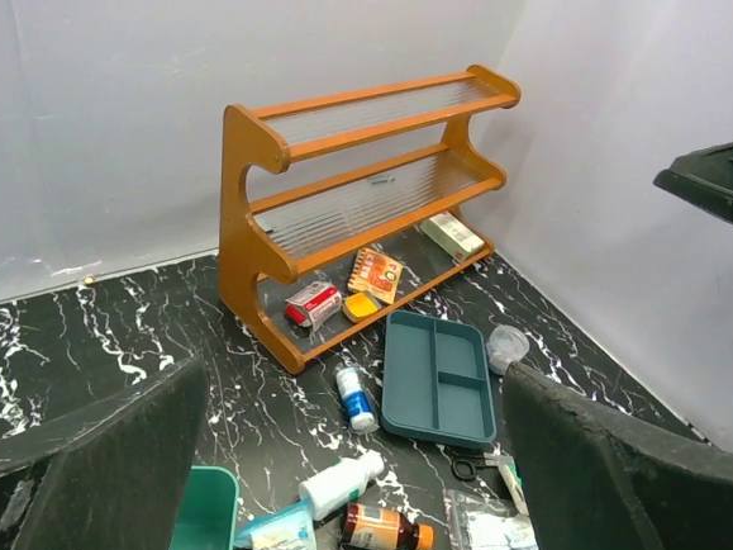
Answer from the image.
Q1. Is the gripper going to be short of the white bottle seen at column 339, row 484 even after moving 0.2 m in the direction it points?
A1. no

Q2. Sideways distance, fingertips to the brown bottle seen at column 374, row 529?
A2. 0.018 m right

Q3. Test item: indicate whether the white bottle seen at column 339, row 484 is located left or right of the gripper.
A3. left

